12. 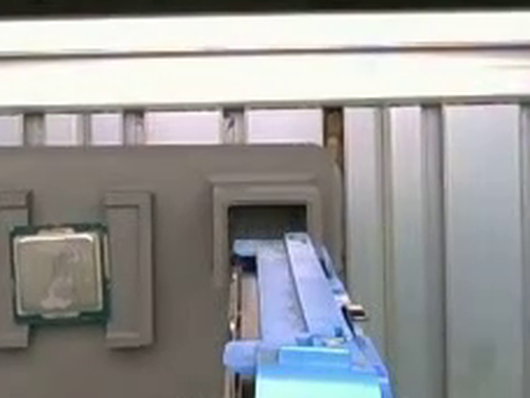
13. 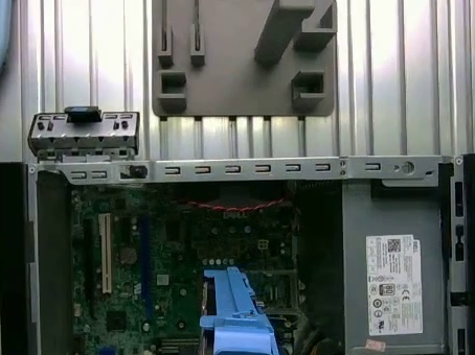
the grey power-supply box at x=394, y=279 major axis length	12.1cm
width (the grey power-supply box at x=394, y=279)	7.6cm
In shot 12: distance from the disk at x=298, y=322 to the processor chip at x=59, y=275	19.1cm
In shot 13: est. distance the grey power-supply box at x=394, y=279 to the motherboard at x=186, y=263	21.9cm
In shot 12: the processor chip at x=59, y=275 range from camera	34.6cm
